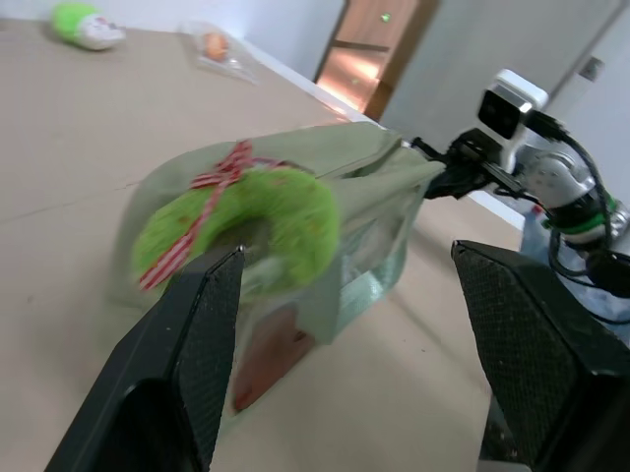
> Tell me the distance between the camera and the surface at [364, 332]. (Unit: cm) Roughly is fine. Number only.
35
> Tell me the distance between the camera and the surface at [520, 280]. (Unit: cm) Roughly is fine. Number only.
7
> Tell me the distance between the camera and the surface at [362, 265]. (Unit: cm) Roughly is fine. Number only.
28
